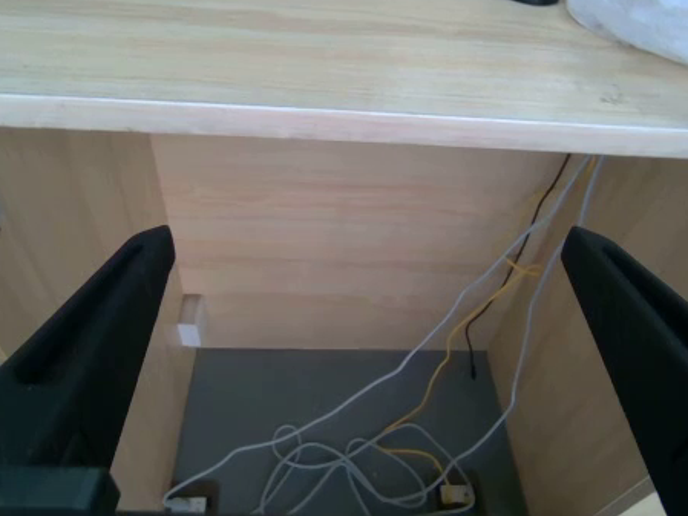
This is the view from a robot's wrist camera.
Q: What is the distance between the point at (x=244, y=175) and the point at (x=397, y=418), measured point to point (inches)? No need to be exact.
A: About 25 in.
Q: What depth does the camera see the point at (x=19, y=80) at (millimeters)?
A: About 241 mm.
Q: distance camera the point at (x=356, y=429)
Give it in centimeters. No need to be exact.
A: About 111 cm.
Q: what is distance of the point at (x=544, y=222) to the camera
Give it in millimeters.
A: About 942 mm.
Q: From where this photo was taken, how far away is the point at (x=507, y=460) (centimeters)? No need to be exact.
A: About 110 cm.
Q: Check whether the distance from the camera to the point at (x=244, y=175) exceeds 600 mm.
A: Yes.
